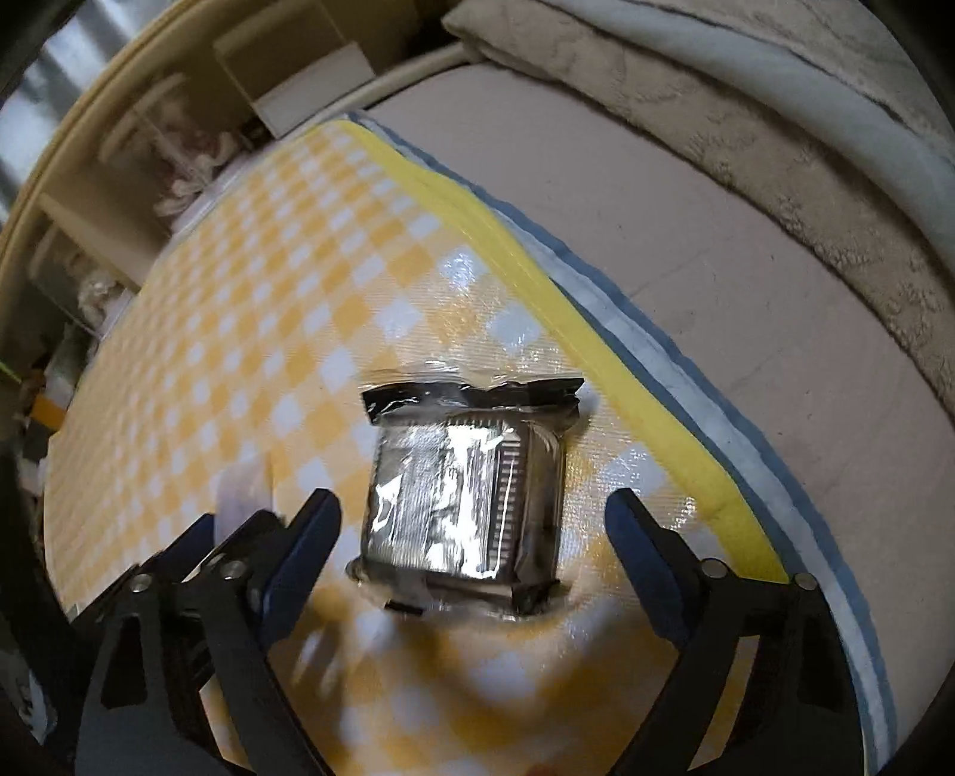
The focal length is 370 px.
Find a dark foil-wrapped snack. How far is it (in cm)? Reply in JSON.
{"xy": [466, 484], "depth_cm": 10.6}
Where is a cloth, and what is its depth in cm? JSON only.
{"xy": [250, 311], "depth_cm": 22.8}
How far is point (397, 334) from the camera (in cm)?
17.2
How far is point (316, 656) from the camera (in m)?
0.126
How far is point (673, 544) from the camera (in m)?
0.073
